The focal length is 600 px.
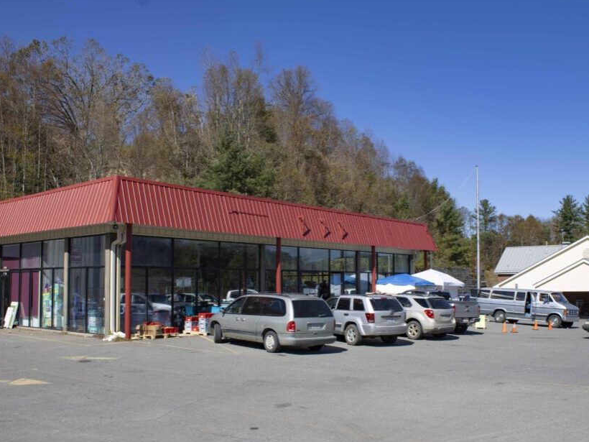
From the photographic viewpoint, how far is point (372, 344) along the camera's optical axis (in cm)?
2004

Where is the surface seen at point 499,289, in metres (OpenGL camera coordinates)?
(11.72, -3.90, -33.65)

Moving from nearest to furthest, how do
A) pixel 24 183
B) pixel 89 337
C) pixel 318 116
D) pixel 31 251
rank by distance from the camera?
pixel 89 337, pixel 31 251, pixel 24 183, pixel 318 116

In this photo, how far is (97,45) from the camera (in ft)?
166

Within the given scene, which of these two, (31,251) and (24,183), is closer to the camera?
(31,251)

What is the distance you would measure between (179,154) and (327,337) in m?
39.7

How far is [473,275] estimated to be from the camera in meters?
74.0

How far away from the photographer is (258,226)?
25.2 m

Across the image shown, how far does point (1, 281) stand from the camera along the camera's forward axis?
27580mm

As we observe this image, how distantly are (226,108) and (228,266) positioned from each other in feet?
104

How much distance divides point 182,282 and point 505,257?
46871mm

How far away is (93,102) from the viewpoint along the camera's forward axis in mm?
50958

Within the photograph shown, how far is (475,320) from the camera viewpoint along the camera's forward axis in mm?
26968

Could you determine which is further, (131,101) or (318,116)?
(318,116)

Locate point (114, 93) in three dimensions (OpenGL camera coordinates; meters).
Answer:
(-15.37, 10.86, -51.55)

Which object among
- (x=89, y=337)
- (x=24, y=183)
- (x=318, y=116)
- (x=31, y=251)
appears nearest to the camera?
(x=89, y=337)

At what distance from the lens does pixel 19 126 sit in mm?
48791

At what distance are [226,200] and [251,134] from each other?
30976mm

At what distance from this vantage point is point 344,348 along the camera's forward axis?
739 inches

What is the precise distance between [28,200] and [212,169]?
20.4 m

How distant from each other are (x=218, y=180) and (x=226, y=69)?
15446 mm

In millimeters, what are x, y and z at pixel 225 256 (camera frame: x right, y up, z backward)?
(-2943, -1528, -25388)

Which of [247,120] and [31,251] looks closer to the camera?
[31,251]
